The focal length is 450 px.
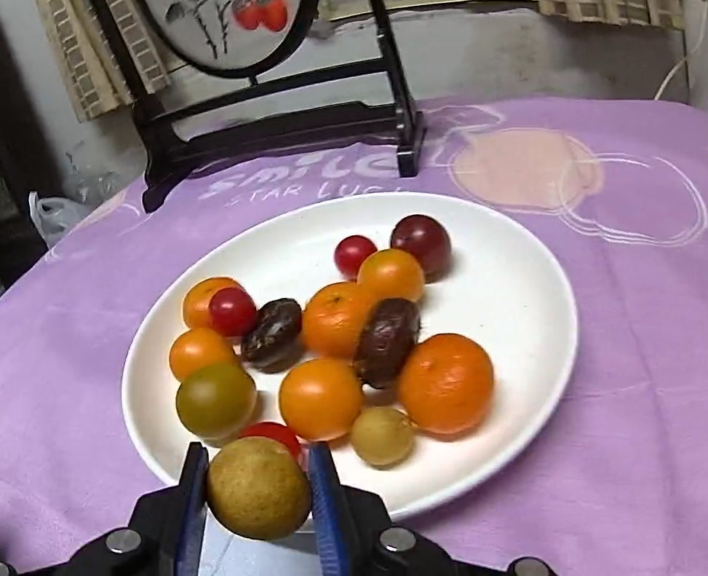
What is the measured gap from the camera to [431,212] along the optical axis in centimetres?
31.5

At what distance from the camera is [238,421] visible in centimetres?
20.2

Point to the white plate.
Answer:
(496, 443)

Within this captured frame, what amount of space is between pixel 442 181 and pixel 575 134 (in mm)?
170

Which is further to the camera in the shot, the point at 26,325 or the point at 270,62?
the point at 270,62

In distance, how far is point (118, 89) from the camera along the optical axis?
39.94 inches

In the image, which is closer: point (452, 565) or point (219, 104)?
point (452, 565)

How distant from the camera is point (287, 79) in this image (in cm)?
48.4

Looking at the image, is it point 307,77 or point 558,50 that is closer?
point 307,77

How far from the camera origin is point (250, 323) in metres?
0.24

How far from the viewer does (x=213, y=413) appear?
0.645ft

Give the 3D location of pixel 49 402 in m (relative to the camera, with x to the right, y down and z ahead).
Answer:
(-0.225, 0.082, 0.268)

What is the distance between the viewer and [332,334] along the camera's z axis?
0.22 metres

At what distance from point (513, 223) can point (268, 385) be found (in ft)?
0.59

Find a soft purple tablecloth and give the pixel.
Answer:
(669, 377)

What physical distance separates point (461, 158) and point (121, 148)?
1.29 m

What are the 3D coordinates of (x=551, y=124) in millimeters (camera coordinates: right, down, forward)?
(229, -186, 448)

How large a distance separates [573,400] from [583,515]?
6.2cm

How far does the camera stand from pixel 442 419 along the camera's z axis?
7.08 inches
